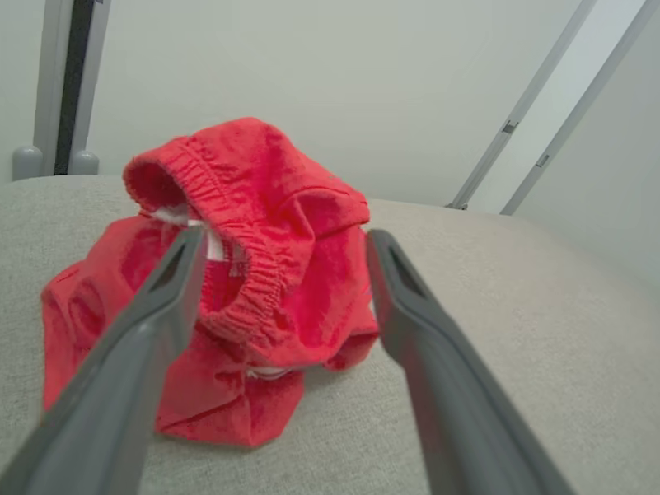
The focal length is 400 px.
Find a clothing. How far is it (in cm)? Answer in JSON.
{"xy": [292, 198], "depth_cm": 17.6}
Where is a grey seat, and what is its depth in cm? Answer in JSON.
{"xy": [588, 387], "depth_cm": 35.2}
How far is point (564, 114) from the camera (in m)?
0.991
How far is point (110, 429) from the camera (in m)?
0.060
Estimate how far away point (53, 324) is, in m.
0.235
